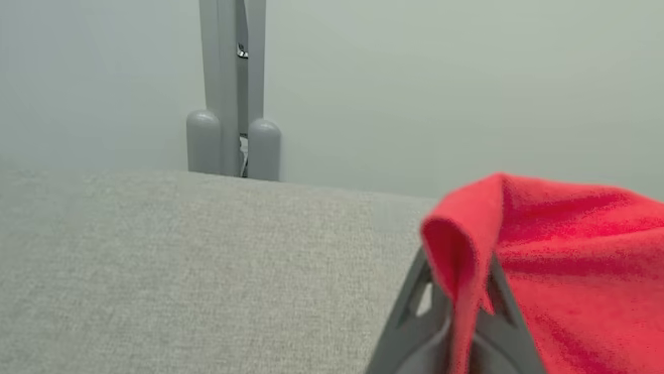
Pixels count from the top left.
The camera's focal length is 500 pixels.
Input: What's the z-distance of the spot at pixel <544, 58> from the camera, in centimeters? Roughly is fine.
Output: 55 cm.
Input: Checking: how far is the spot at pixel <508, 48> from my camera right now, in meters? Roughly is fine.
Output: 0.55 m.
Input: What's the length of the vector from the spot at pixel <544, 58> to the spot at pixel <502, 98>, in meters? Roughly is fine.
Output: 0.07 m.
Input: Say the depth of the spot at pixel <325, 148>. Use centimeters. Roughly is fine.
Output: 65 cm.
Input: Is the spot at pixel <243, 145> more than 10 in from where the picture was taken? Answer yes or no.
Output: Yes.
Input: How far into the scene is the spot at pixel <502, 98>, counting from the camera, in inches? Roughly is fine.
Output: 23 in.
